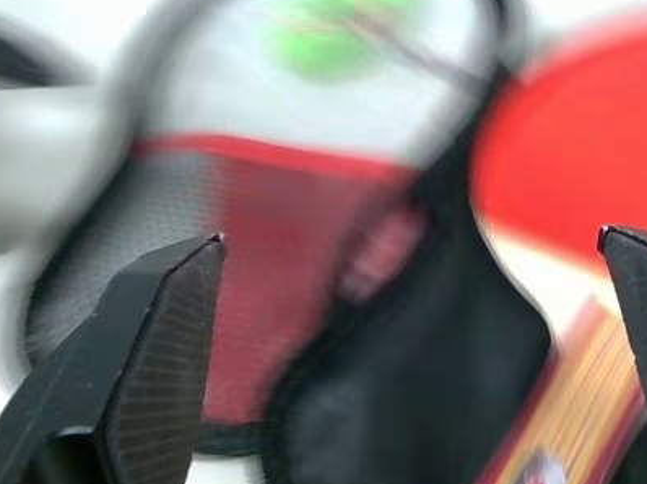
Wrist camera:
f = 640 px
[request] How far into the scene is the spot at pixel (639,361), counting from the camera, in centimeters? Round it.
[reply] 10 cm.
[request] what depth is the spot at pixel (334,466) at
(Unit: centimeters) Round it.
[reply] 20 cm.
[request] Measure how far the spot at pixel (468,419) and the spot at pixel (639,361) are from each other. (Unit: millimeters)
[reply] 107 mm.
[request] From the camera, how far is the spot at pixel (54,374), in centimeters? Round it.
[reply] 7 cm.
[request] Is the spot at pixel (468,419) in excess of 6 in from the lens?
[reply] Yes.
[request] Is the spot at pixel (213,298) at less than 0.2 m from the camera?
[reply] Yes.
